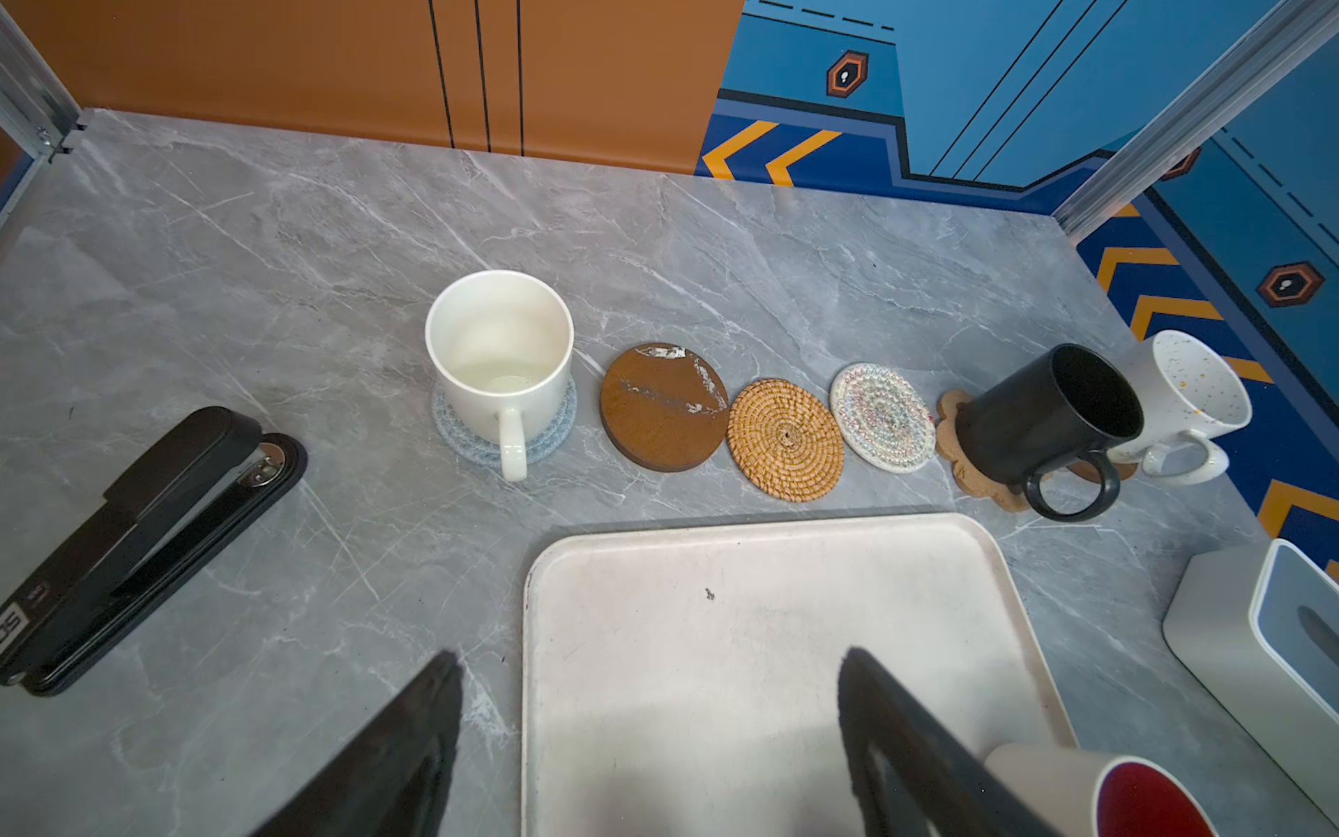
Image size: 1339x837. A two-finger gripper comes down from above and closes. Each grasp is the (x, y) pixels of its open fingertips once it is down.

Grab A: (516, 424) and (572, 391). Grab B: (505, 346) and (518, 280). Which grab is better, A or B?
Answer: B

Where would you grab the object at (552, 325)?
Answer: [[439, 407], [580, 356]]

